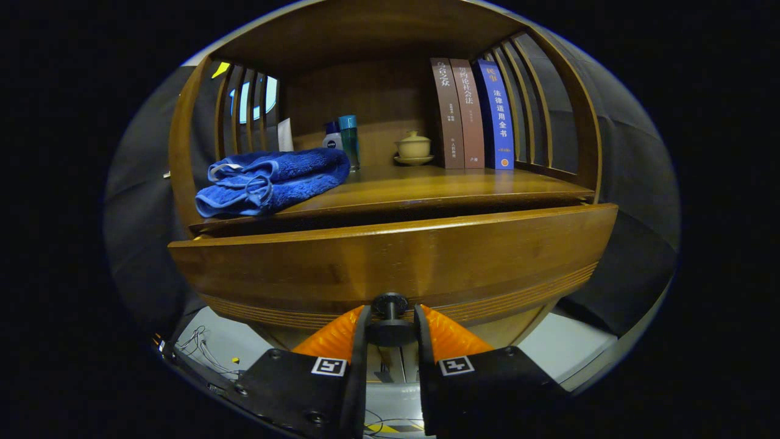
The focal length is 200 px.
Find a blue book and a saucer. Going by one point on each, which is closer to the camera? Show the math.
Blue book: pixel (491, 90), depth ≈ 23.2 cm
Saucer: pixel (418, 160), depth ≈ 37.2 cm
Comparison: 23.2 < 37.2
Closer to the camera: blue book
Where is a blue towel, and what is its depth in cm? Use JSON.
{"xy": [288, 185], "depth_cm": 17.4}
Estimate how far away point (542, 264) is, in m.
0.133
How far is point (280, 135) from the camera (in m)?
0.345
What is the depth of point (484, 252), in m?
0.125
